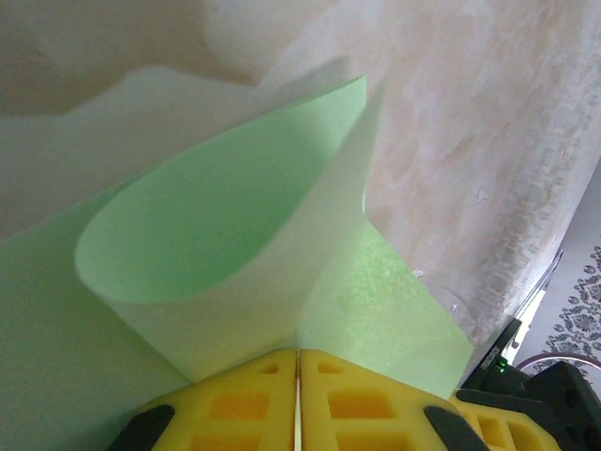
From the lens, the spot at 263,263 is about 7.2cm away.
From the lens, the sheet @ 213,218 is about 5.9cm away.
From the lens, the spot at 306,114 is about 6.5cm away.
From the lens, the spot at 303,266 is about 8.1cm away.
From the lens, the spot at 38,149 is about 3.9cm away.
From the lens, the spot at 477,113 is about 12.4cm away.
